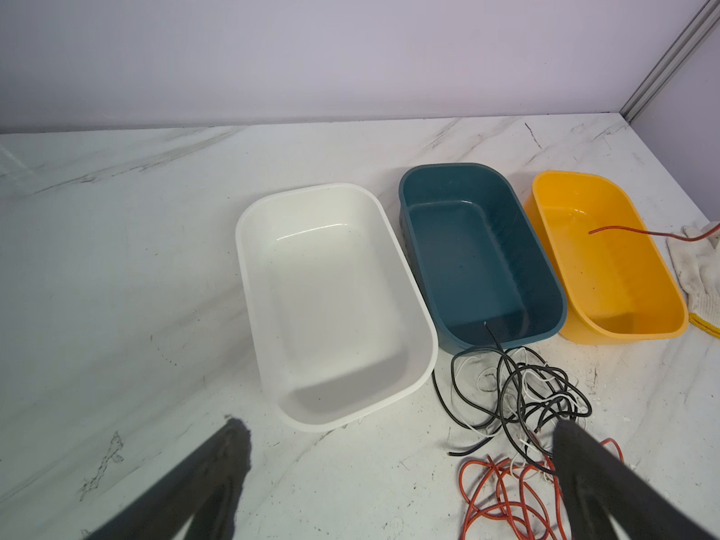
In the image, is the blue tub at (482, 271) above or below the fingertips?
In the image, the blue tub at (482, 271) is above the fingertips.
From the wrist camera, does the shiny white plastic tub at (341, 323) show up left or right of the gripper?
Left, I think.
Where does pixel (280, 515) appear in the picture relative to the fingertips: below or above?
Pixel (280, 515) appears below the fingertips in the picture.
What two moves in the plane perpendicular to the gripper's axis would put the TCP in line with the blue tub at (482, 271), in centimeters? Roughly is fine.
It's 11cm to the right and 11cm down.
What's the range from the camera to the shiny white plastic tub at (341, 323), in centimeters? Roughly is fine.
About 36cm from the camera.
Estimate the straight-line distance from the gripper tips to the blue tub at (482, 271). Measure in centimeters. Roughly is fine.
35cm.
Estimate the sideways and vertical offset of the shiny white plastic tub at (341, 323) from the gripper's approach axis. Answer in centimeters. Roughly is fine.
Go 7cm to the left and 13cm down.
